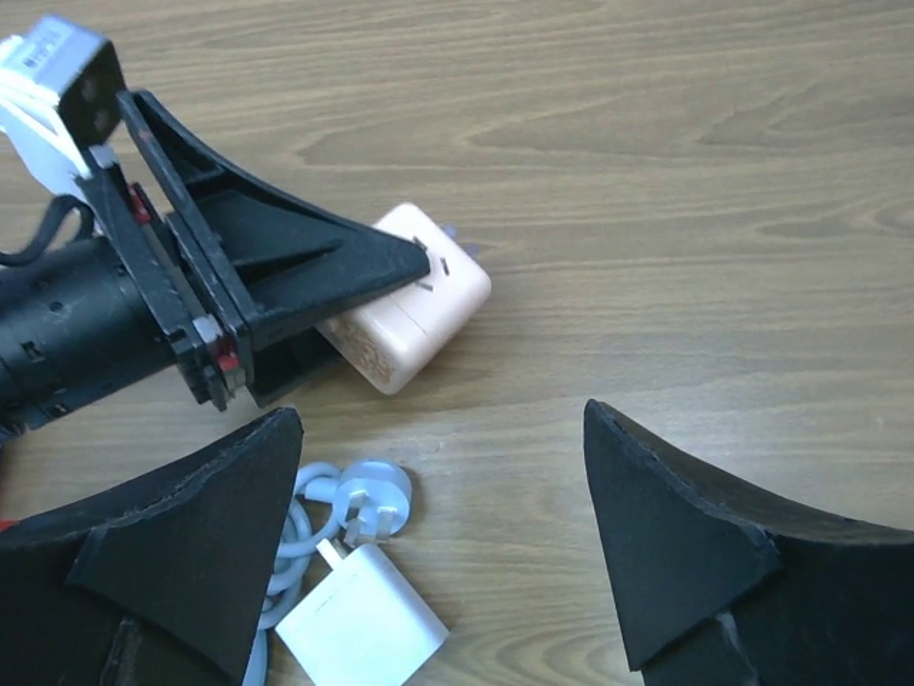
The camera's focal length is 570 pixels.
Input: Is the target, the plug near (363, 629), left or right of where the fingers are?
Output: left
